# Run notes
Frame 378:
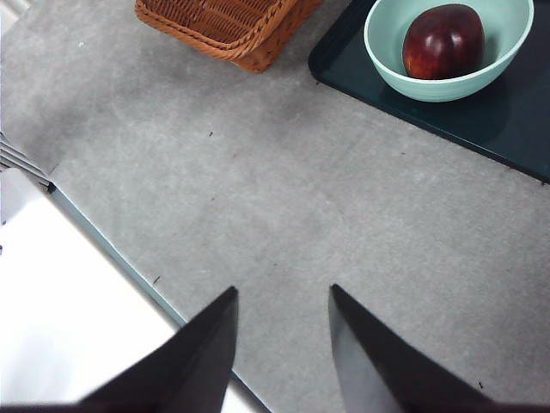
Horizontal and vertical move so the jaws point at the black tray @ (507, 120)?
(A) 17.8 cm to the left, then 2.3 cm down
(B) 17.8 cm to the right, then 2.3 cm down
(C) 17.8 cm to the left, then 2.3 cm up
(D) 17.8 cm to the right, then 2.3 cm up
D
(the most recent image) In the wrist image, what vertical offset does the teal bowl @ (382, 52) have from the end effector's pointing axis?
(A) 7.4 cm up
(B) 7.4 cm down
A
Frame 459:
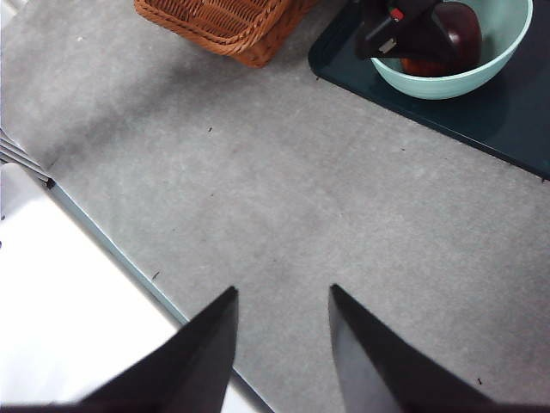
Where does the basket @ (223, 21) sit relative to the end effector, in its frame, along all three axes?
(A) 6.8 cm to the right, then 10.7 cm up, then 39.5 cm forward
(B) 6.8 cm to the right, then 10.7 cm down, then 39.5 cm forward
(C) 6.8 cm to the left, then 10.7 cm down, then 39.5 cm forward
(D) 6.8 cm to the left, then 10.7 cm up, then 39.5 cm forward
D
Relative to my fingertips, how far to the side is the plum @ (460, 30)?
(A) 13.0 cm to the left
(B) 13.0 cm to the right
B
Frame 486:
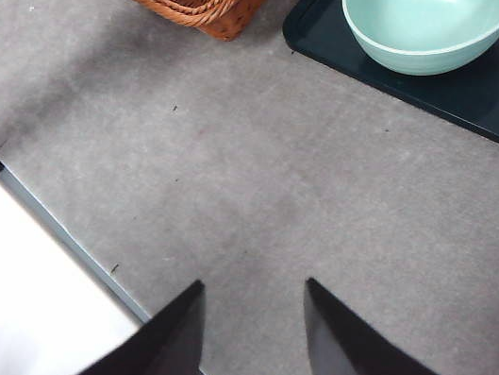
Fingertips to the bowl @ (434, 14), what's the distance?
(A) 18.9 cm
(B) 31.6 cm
B
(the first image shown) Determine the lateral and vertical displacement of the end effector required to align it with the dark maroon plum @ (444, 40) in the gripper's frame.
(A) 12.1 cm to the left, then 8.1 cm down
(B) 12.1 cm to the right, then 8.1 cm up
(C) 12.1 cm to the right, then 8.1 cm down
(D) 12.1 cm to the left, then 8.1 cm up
B
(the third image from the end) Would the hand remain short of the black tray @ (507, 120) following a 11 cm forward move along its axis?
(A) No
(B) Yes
B
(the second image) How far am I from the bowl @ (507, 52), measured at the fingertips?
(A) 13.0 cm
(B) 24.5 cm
B
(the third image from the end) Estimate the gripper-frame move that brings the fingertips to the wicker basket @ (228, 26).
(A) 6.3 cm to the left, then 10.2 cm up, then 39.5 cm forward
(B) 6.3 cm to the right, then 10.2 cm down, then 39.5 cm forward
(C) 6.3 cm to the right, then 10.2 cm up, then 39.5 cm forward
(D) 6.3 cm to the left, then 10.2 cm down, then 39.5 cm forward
A
